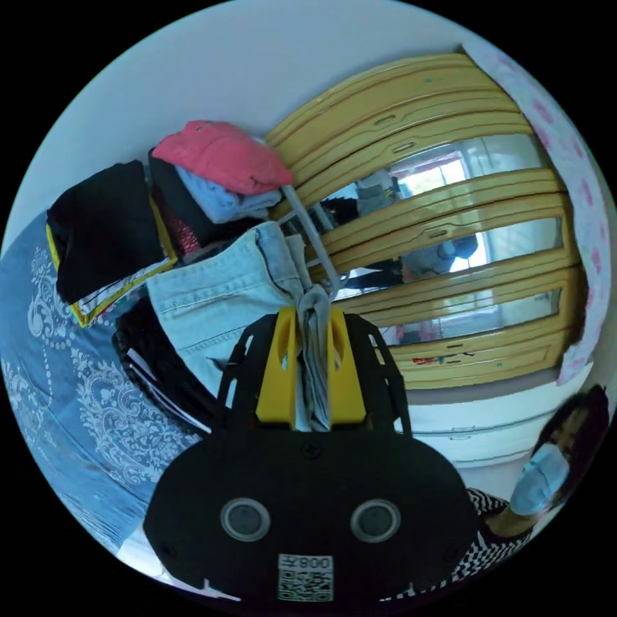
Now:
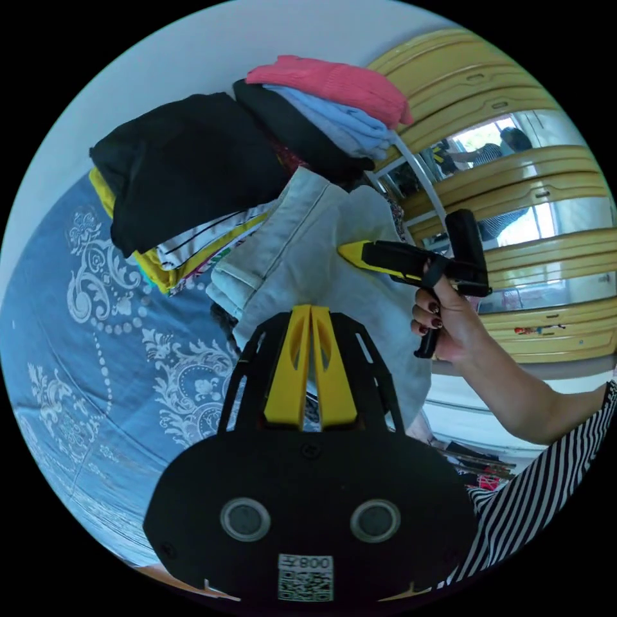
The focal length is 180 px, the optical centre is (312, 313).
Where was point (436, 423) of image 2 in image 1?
hidden
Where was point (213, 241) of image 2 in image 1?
[109, 296]
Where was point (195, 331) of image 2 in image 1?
[101, 354]
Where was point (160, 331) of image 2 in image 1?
[81, 351]
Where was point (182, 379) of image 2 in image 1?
[93, 387]
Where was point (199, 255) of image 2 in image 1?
[101, 305]
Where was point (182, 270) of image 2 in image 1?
[92, 314]
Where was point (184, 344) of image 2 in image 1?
[95, 362]
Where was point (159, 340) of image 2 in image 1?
[80, 357]
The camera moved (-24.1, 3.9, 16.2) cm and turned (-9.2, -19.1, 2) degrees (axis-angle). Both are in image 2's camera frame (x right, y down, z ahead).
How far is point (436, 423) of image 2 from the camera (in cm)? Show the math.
In image 1: hidden, so can't triangulate
Estimated depth: about 210.7 cm
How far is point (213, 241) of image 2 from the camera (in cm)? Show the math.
In image 1: (109, 296)
Lens distortion: too large to triangulate
Estimated depth: about 27.1 cm
